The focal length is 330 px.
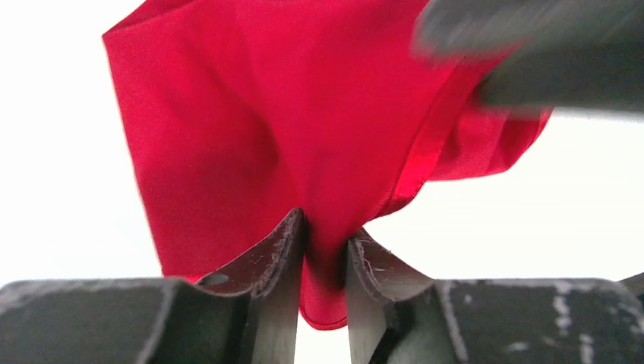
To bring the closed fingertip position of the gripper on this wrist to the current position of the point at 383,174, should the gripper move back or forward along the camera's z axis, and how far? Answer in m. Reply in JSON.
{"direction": "back", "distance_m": 0.026}

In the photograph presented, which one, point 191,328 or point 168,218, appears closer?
point 191,328

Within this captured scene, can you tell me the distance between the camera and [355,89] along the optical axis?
13.0 centimetres

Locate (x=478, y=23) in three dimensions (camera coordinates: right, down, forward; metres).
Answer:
(0.037, -0.038, 0.077)

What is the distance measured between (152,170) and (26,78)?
0.415 ft

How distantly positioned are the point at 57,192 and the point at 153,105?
10.5 cm

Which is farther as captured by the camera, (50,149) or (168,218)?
(50,149)

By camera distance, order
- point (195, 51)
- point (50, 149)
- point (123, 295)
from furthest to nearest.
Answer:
point (50, 149), point (195, 51), point (123, 295)

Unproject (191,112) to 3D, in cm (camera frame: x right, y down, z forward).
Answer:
(-7.5, -4.0, 18.5)

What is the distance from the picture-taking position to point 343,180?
0.129 metres

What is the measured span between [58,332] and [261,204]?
160mm

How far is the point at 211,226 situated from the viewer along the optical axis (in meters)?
0.197

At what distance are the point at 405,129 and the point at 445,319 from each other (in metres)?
0.095

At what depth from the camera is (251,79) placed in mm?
170

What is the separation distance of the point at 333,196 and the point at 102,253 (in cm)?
18.3

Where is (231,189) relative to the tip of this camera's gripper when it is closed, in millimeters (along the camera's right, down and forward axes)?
(-53, -14, 42)

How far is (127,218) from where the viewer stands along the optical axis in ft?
0.718

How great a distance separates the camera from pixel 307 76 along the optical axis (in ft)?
0.457

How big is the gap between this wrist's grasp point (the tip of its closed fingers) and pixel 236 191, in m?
0.066

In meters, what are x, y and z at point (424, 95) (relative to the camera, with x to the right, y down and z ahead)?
(0.037, -0.032, 0.119)

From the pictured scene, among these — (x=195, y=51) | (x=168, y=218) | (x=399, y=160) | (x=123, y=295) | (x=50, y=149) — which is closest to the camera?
(x=123, y=295)

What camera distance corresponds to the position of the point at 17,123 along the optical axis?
22.5cm

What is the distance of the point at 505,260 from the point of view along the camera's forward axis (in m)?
0.201

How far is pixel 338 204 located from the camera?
12.8 cm

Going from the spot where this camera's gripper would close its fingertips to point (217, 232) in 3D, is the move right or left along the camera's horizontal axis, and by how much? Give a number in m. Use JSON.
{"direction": "left", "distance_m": 0.063}

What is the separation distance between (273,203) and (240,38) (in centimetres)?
9.0
